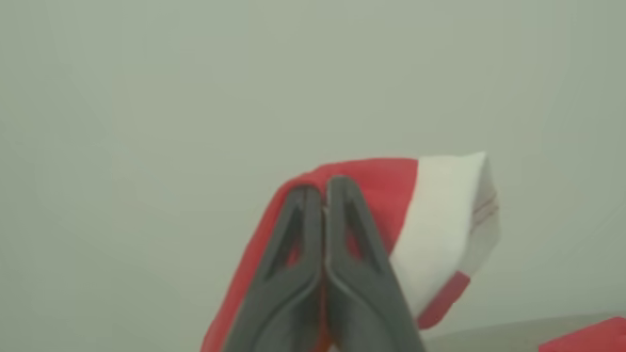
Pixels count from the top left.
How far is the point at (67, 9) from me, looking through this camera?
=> roughly 639 mm
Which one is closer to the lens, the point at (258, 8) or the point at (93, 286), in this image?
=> the point at (258, 8)
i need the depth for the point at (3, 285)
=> roughly 732 mm
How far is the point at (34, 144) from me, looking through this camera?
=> roughly 683 mm
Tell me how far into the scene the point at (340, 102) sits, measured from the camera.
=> roughly 670 mm
